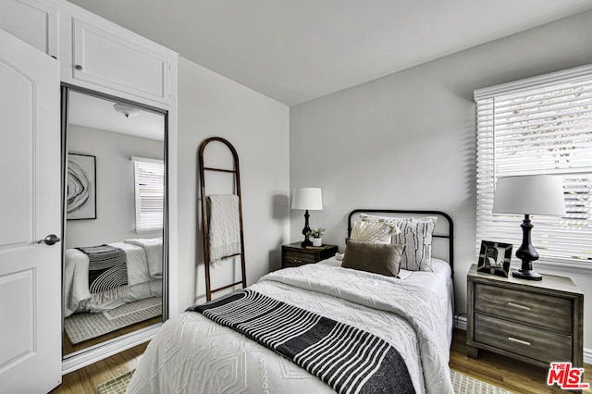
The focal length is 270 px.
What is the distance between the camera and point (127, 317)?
2293 mm

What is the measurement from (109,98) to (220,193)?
130 centimetres

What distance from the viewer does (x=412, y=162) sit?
281cm

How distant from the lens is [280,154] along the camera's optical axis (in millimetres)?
3807

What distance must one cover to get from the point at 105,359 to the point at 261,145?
102 inches

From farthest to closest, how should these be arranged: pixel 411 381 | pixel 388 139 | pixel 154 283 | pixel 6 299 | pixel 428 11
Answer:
pixel 388 139
pixel 154 283
pixel 428 11
pixel 6 299
pixel 411 381

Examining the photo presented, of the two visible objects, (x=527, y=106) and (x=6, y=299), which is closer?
(x=6, y=299)

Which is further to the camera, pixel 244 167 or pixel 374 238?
pixel 244 167

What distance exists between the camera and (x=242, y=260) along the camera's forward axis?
3074 millimetres

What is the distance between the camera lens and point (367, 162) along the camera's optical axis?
315cm

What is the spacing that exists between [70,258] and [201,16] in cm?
202

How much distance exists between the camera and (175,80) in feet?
8.44

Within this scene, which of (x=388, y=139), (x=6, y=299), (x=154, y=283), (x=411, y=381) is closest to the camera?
(x=411, y=381)

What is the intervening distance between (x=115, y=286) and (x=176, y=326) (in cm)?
118

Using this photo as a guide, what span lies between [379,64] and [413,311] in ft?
7.76

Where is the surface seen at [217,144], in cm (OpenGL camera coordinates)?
(-86, 57, -298)

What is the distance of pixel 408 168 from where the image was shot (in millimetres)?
2832

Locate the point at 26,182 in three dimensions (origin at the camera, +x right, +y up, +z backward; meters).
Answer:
(-1.63, 0.09, -1.65)

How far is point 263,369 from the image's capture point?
3.35 ft

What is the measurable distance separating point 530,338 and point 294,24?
2.83 m

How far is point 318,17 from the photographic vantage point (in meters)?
2.06

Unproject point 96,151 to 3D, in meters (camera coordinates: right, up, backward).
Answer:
(-1.53, 0.35, -2.09)

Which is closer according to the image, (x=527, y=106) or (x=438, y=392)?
(x=438, y=392)
